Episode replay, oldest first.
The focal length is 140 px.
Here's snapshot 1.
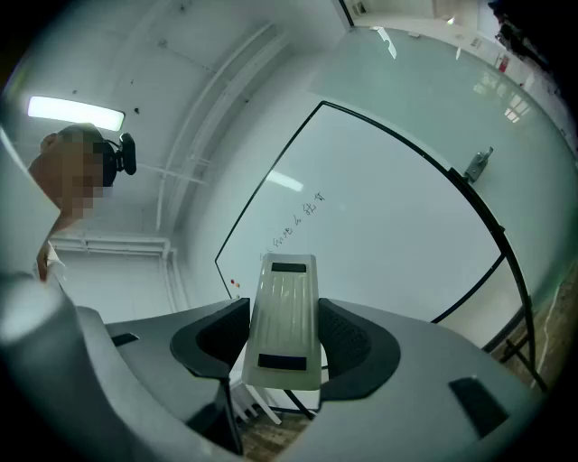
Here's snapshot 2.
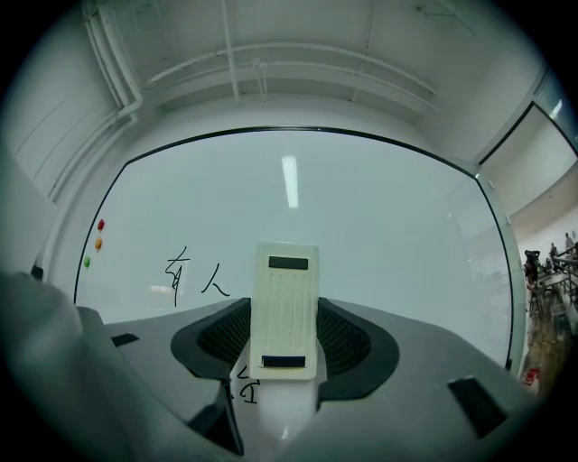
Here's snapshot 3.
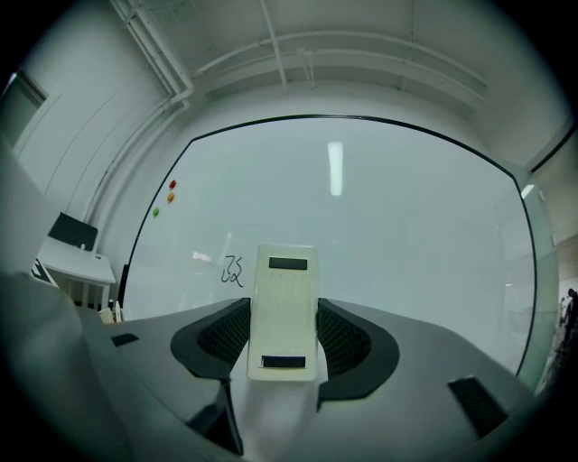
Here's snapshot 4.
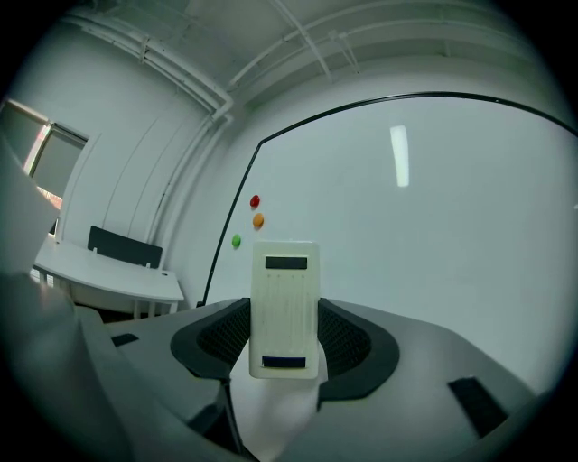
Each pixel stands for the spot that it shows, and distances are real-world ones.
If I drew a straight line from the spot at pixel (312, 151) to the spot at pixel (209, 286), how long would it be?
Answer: 43.6 centimeters
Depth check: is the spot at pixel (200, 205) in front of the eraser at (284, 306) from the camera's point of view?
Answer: no
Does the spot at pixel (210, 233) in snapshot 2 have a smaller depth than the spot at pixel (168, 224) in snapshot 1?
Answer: yes
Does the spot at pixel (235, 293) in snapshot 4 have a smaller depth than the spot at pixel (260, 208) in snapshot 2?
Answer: no
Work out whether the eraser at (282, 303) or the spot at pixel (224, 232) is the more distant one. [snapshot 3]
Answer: the spot at pixel (224, 232)
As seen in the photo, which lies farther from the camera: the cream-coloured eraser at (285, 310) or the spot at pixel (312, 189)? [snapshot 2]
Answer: the spot at pixel (312, 189)
